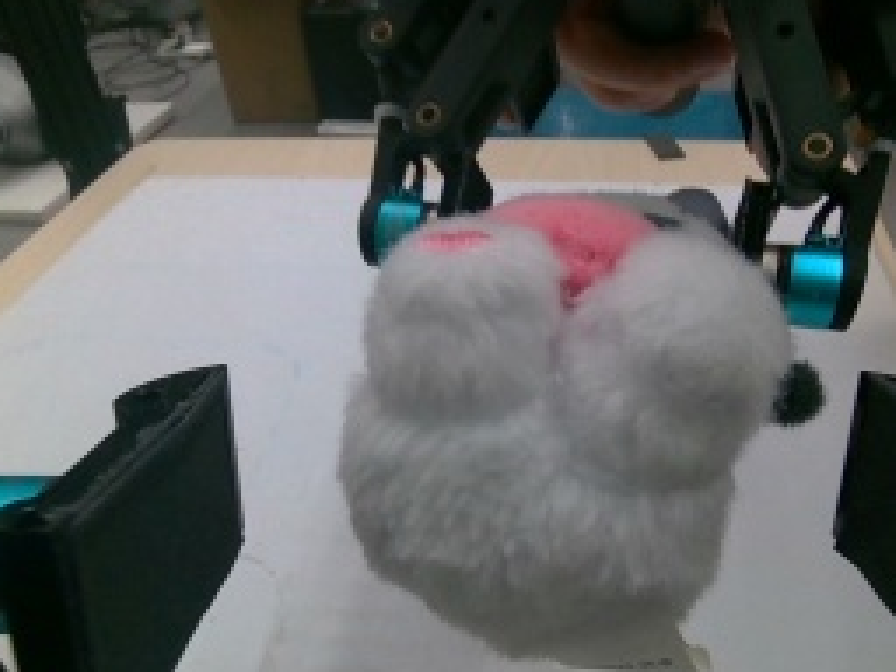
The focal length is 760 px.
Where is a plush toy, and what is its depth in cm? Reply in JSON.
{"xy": [582, 372], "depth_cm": 8.0}
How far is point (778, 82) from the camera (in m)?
0.14
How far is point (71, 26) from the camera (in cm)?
121.0
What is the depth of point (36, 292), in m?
0.46
